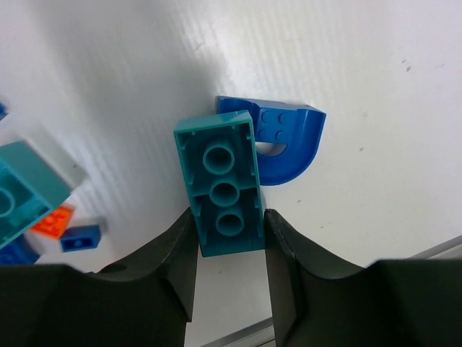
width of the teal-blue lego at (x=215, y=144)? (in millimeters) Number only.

30

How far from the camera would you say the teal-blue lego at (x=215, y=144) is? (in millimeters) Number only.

108

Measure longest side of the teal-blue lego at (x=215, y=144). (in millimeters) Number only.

63

